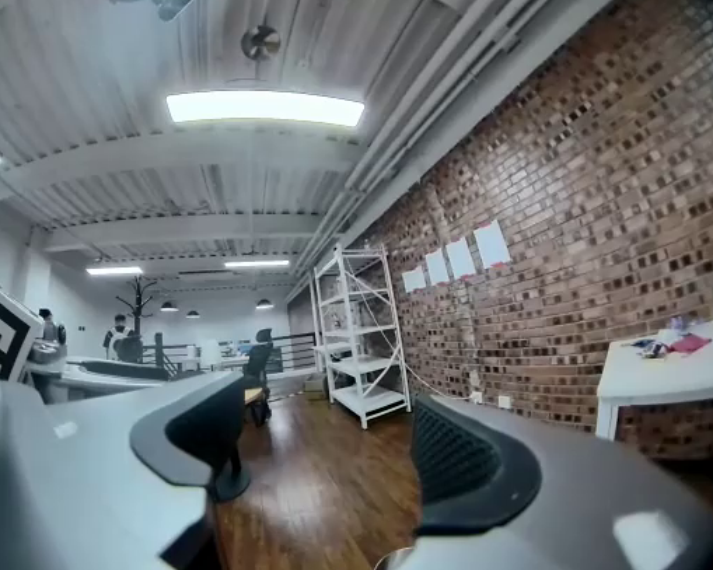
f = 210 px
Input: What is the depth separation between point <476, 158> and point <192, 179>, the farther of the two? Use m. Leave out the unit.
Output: 0.51
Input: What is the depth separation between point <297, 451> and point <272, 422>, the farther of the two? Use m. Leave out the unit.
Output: 0.61
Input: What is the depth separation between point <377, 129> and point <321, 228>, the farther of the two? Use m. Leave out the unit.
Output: 1.21
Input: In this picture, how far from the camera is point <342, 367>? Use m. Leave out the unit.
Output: 2.41
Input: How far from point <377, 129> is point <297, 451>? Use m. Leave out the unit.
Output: 3.20
